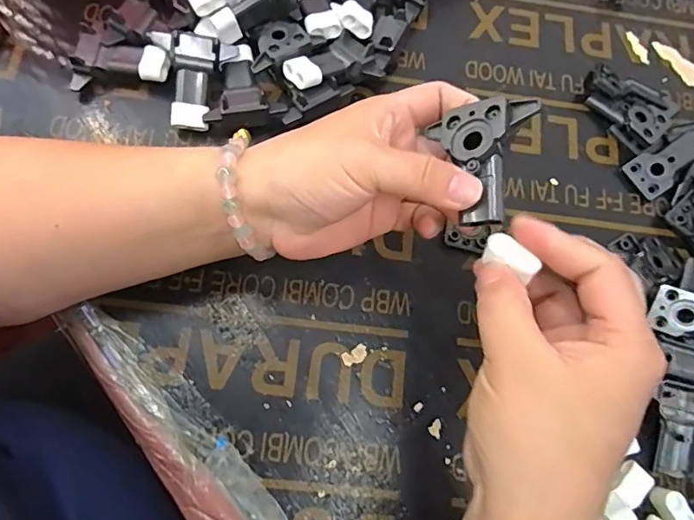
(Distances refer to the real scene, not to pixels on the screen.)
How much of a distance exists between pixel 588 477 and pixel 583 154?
0.896ft

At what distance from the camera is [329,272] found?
1.142 ft

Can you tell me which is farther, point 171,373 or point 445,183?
point 171,373

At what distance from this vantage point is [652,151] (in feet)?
1.29

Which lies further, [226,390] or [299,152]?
[226,390]

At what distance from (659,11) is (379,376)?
15.72 inches

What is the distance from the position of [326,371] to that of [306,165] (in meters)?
0.15

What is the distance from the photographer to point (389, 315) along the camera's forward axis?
1.133ft

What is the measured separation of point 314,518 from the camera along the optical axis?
0.31 m

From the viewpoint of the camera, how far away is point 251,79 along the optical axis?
36.1 centimetres

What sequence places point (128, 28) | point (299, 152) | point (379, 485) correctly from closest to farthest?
1. point (299, 152)
2. point (379, 485)
3. point (128, 28)

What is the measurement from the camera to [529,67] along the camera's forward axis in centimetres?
41.1

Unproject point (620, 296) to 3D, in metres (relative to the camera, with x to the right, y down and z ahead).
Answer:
(0.114, 0.015, 0.213)

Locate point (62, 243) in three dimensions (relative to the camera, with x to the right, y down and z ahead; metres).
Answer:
(-0.152, -0.009, 0.265)

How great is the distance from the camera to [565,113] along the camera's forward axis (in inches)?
15.79

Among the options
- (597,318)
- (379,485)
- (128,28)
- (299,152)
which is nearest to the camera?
(597,318)

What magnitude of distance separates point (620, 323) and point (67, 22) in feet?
1.45

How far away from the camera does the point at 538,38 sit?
0.42m

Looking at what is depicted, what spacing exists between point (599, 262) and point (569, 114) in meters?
0.23

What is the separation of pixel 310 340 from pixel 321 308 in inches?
0.87

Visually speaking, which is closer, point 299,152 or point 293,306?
point 299,152

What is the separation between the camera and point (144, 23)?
0.36 metres

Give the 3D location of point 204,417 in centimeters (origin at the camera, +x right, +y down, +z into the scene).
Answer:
(-8.9, 9.8, 31.6)
